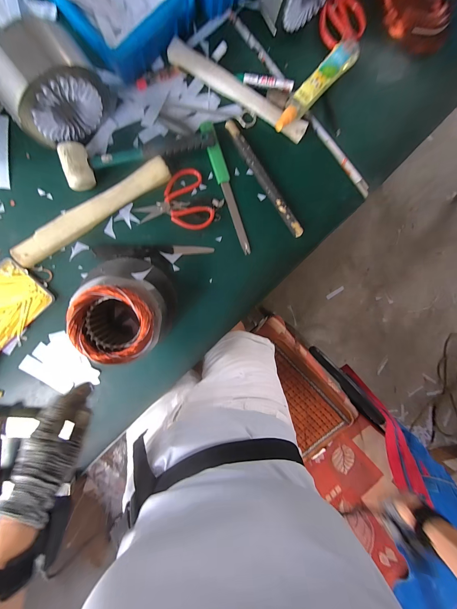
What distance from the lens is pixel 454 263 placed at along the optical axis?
1.362 metres

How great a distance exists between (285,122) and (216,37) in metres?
0.212

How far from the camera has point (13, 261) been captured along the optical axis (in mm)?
471

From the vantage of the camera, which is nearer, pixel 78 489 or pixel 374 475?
pixel 374 475

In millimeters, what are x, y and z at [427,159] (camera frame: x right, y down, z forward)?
(980, -715, 1216)

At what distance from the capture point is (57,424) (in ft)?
0.995

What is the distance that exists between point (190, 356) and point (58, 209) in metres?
0.405

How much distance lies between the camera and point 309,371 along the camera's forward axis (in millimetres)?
776

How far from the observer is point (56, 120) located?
405mm

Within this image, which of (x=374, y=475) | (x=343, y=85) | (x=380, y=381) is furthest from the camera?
(x=380, y=381)

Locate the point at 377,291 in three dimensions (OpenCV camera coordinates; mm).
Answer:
(808, -72, 1339)

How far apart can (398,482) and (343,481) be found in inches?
6.06

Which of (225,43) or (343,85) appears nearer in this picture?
(225,43)

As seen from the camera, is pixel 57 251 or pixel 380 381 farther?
pixel 380 381

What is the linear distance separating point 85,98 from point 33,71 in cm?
7.9

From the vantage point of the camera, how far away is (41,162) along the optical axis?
476mm

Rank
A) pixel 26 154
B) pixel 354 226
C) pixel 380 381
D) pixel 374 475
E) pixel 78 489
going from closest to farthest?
1. pixel 26 154
2. pixel 374 475
3. pixel 78 489
4. pixel 354 226
5. pixel 380 381

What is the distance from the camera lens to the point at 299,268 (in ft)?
4.326

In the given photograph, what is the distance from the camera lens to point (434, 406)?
1.483m

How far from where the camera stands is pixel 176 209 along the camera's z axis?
0.504 m

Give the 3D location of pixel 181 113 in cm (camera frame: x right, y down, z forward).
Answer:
(-9.3, -38.0, 49.0)

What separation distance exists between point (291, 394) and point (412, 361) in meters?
1.035

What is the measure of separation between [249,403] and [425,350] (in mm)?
1451
